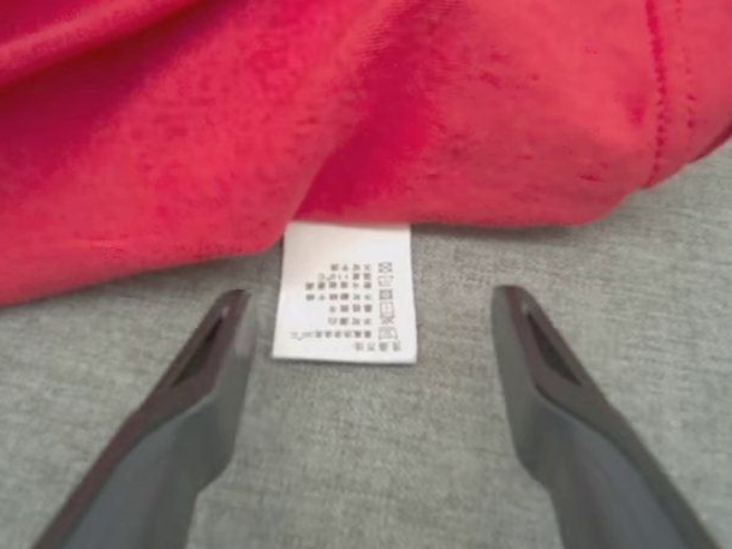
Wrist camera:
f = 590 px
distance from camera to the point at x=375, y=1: 4.1 in.
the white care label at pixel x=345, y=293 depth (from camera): 4.5 in.
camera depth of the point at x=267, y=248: 4.3 in.
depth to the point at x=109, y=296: 4.6 in.
